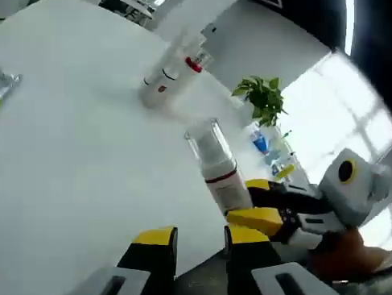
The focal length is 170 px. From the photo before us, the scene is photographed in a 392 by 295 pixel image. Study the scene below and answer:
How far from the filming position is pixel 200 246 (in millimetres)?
228

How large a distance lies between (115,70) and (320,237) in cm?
46.0

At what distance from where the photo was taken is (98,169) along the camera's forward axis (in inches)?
7.14

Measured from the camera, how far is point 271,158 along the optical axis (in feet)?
3.172

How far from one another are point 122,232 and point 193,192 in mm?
156

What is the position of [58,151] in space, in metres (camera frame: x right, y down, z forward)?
(-0.158, 0.004, 0.149)

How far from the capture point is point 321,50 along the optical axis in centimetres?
184.1

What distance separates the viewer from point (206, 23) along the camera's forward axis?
2.309 metres

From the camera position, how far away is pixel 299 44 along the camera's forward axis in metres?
2.048

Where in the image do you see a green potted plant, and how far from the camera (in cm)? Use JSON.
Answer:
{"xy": [262, 98], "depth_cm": 100.7}

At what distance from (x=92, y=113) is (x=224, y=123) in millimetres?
570

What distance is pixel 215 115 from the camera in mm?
684

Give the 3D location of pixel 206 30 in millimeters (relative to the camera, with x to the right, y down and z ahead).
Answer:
(218, -2554, 3067)

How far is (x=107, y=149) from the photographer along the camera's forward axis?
209 mm

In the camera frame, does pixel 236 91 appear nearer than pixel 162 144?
No

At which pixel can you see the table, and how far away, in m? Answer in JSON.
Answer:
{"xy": [71, 203], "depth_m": 0.131}

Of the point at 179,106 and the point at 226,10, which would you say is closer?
the point at 179,106

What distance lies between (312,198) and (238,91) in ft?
3.745
